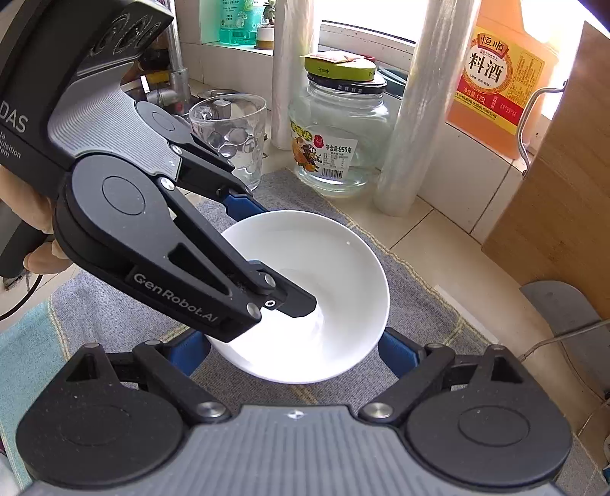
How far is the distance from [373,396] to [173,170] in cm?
19.3

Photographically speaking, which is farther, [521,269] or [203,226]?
[521,269]

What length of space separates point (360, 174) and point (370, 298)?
0.191 m

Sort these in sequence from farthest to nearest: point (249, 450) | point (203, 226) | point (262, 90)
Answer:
point (262, 90) → point (203, 226) → point (249, 450)

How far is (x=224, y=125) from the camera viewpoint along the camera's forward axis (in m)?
0.237

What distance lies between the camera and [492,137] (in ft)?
0.734

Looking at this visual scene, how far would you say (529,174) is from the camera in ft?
0.522

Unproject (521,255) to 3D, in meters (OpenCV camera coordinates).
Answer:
(0.192, -0.005, 0.183)

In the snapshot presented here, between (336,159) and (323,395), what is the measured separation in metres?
0.220

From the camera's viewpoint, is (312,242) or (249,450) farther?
(312,242)

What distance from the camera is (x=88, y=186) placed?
0.228 feet

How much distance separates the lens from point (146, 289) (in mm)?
82

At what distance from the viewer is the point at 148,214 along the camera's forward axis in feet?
0.282

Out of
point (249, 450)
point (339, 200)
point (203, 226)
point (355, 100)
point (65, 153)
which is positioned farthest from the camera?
point (339, 200)

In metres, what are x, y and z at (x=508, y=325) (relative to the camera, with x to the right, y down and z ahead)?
(0.219, 0.065, 0.224)

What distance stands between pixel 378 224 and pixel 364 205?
3.2 centimetres

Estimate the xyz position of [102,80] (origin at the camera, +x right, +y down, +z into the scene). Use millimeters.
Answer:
(-83, -79, 83)

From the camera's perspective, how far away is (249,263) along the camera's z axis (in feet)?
0.401

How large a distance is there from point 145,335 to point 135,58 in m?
0.196

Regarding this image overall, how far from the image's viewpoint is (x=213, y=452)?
0.043 meters

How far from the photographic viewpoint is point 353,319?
15.2 cm

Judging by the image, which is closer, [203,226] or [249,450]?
[249,450]

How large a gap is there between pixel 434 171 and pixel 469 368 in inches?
11.20
